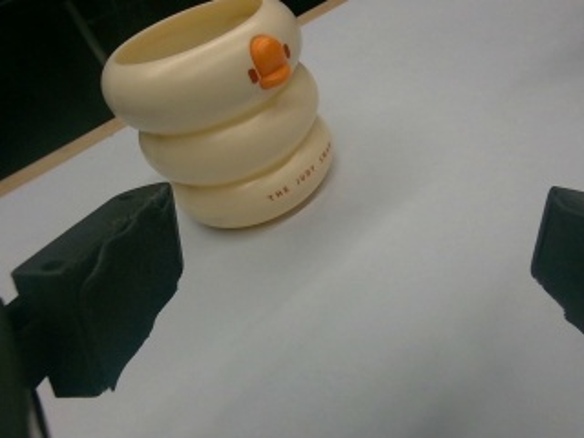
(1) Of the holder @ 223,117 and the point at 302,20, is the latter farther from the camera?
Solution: Yes.
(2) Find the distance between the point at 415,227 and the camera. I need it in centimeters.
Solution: 19 centimeters.
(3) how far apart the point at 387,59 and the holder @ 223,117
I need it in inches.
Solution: 8 inches.
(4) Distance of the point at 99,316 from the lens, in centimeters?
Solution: 7 centimeters.
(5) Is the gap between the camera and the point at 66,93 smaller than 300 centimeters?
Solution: Yes.
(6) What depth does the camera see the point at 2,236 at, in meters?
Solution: 0.32 meters.
